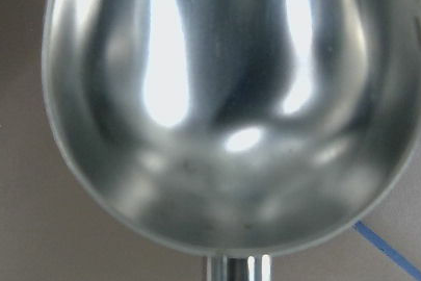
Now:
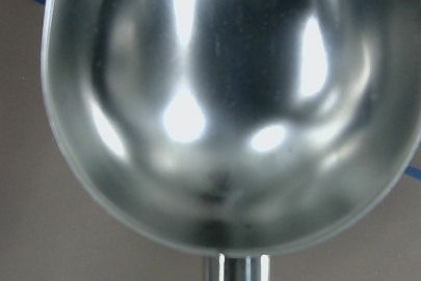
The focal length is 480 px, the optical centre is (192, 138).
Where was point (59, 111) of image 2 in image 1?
moved
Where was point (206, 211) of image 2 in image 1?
moved
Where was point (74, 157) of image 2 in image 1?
moved
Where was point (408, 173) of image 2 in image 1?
[363, 233]
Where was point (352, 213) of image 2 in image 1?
moved
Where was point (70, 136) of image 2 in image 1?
moved
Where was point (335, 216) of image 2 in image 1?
moved
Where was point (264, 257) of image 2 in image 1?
on the gripper
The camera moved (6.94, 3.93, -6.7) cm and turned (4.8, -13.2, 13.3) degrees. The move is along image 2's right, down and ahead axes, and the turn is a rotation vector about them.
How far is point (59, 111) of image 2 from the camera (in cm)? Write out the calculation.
Match in image 1: it moved, so can't triangulate
Depth by eye ~ 14.5 cm
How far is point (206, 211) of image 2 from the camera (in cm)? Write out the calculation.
Match in image 1: it moved, so can't triangulate
Depth by eye ~ 14.2 cm
